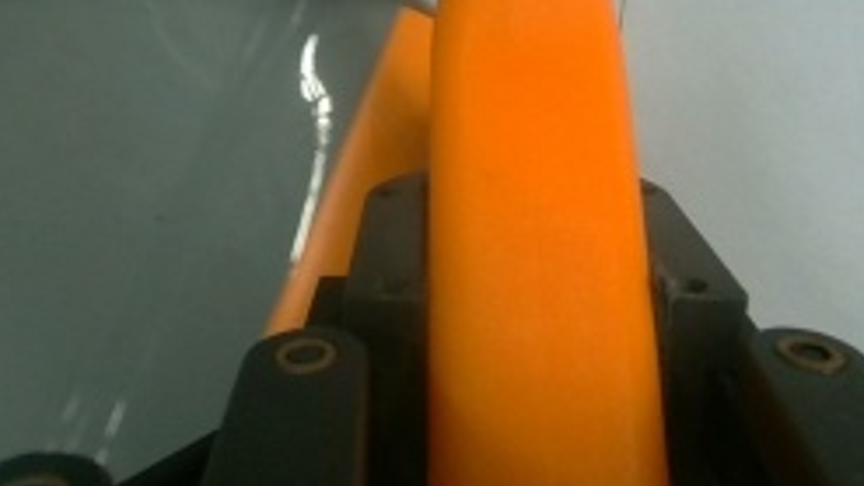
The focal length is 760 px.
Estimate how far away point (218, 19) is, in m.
0.161
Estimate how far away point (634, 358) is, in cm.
7.4
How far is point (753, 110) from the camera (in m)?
0.156
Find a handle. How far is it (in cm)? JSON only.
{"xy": [526, 36], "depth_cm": 8.7}
